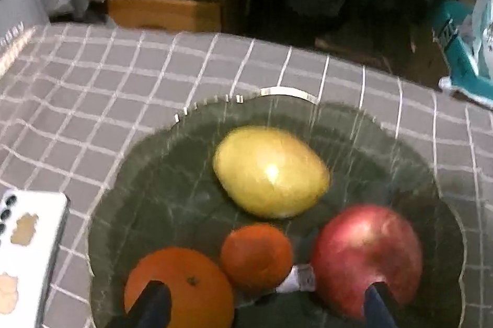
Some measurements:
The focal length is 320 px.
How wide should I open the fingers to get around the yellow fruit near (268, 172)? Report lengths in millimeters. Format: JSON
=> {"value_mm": 76}
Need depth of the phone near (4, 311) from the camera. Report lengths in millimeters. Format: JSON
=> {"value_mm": 172}
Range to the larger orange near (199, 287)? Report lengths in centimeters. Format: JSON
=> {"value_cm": 16.9}
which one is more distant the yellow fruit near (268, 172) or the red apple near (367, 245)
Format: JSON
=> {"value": "yellow fruit"}
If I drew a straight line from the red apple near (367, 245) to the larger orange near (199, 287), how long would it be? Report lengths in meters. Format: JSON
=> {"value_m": 0.097}
